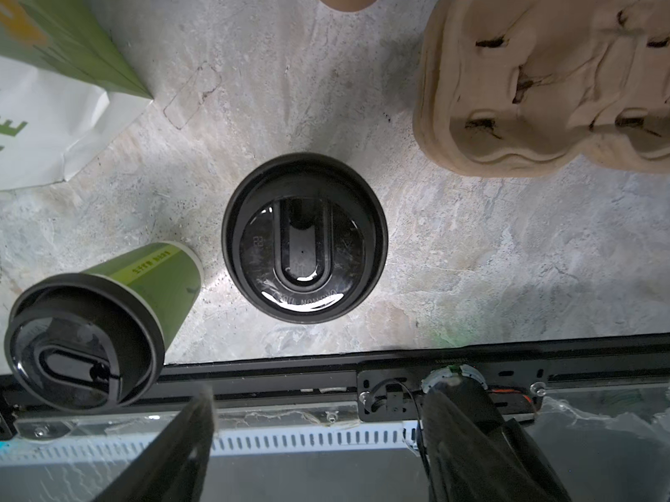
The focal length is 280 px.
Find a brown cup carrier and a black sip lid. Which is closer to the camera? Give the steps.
Brown cup carrier: at (550, 80), depth ≈ 17.6 cm
Black sip lid: at (304, 225), depth ≈ 13.5 cm
Depths: 13.5 < 17.6
Closer: black sip lid
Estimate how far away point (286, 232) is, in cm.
13.4
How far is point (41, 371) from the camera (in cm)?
16.2
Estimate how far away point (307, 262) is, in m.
0.139
